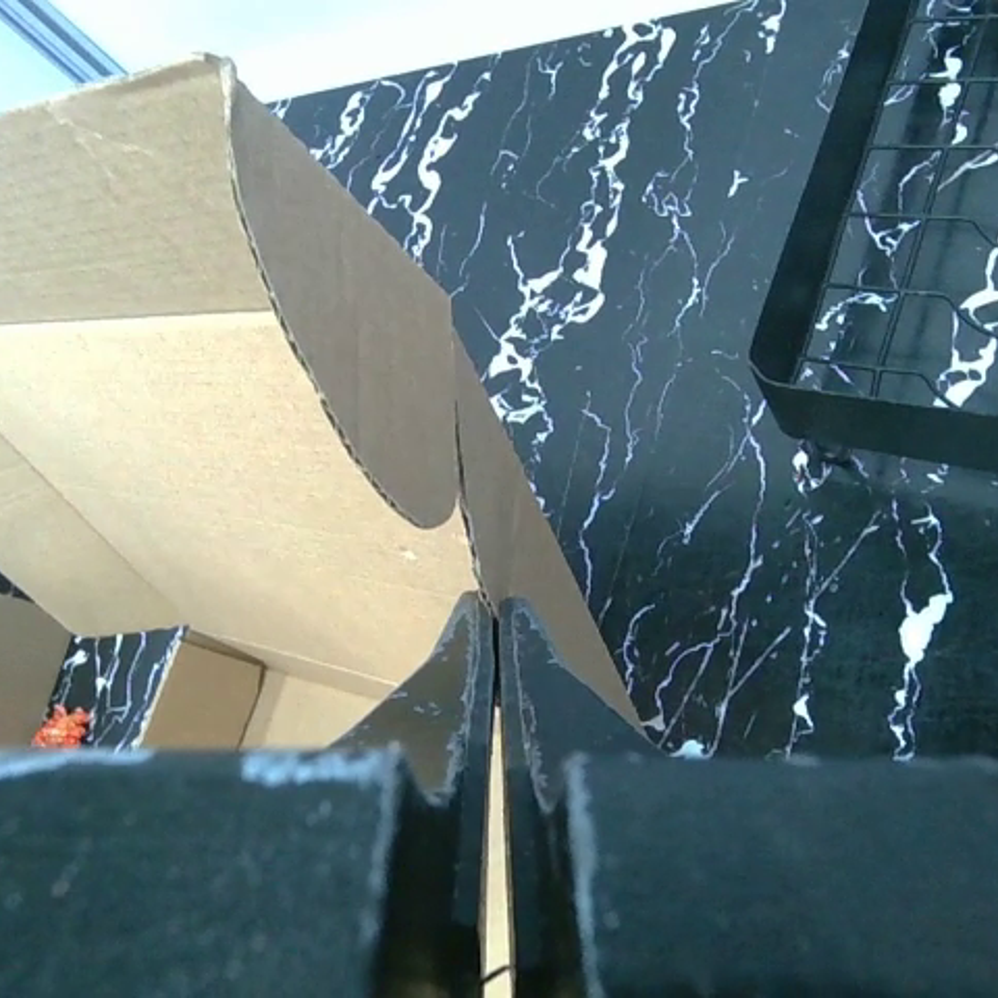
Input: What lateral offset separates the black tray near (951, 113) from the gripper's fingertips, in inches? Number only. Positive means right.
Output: +8.2
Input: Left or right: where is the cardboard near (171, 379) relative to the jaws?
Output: left
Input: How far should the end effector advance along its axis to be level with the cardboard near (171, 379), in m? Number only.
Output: 0.086
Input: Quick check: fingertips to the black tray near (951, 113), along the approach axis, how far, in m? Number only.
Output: 0.297
